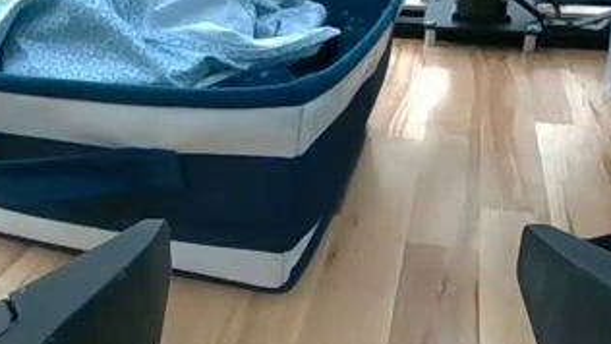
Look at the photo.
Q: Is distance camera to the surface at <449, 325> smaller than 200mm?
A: no
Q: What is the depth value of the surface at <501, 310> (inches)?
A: 13.2in
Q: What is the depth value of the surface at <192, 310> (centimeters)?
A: 33.7cm
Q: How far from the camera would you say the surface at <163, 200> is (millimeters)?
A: 310mm
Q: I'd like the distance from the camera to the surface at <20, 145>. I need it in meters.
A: 0.306m
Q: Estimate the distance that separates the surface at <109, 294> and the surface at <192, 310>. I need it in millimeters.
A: 268mm
